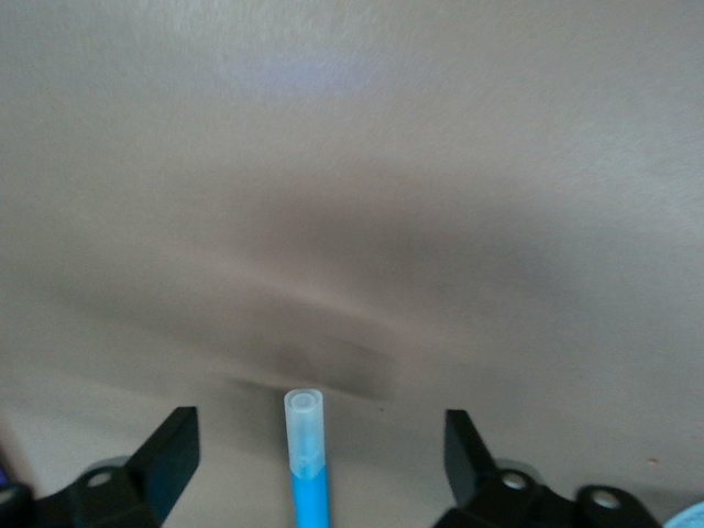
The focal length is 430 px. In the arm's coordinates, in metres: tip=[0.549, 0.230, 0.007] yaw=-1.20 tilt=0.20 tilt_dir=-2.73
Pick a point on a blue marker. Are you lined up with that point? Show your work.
Blue marker: at (301, 402)
Going straight down, the gripper lands at: (327, 400)
Error right in the picture ≈ -0.010 m
Error up in the picture ≈ 0.001 m
Picture right, in the arm's axes = (cos(yaw), sin(yaw)) = (cos(-1.20), sin(-1.20)) = (0.362, -0.932)
Picture up, in the arm's axes = (-sin(yaw), cos(yaw)) = (0.932, 0.362)
Move = error right × picture right + error up × picture up = -0.010 × (0.362, -0.932) + 0.001 × (0.932, 0.362) = (-0.003, 0.010) m
Target = tip + move = (0.549, 0.230) + (-0.003, 0.010) = (0.546, 0.240) m
Length of the move = √((-0.003)² + 0.010²) = 0.010 m
Lined up (within 0.02 m)? 0.010 < 0.02, so yes
